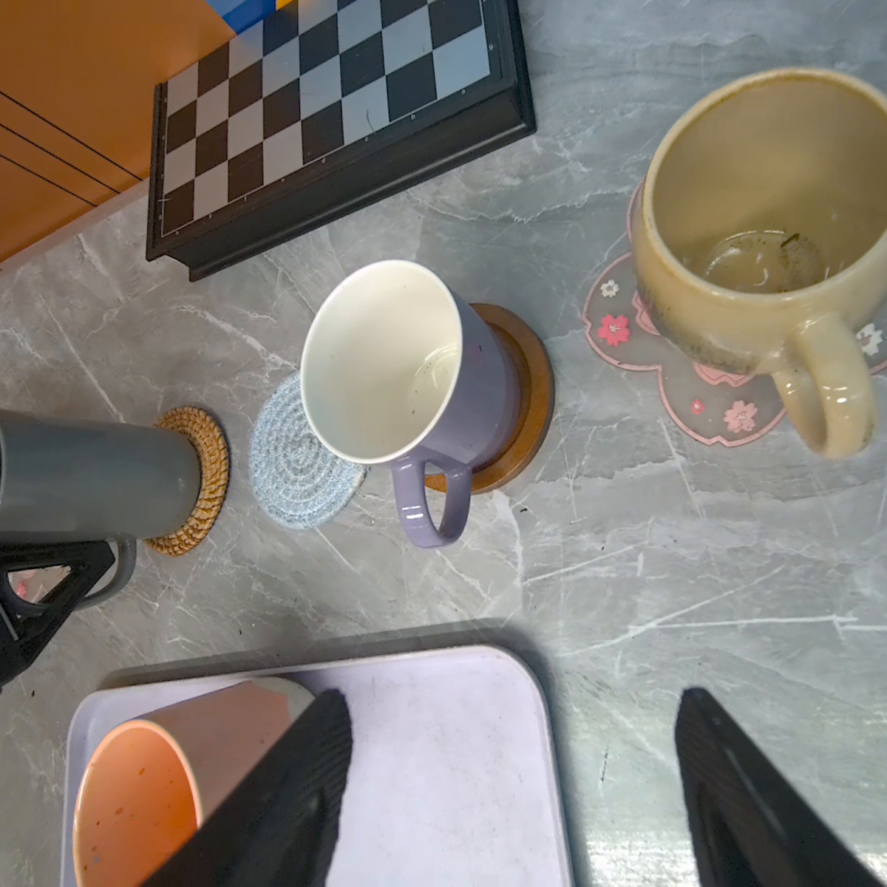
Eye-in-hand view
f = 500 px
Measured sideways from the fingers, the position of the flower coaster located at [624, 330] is 6.6cm right.
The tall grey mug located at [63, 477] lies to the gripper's left.
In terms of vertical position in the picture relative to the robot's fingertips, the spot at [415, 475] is further up.
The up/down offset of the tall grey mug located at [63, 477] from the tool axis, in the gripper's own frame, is 6.9cm down.
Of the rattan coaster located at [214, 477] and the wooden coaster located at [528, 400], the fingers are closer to the wooden coaster.
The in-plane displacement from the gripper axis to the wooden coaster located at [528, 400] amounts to 1.3cm right and 2.5cm down.
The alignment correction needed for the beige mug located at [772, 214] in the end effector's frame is 13.0cm right and 6.6cm up.
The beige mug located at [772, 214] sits 24.4cm from the gripper's fingertips.
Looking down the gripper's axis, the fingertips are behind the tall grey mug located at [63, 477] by 19.1cm.
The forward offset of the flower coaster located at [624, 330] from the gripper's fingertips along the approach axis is 20.8cm.
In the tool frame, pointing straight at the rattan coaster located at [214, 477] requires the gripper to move down.
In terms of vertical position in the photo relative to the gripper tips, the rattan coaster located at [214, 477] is further up.
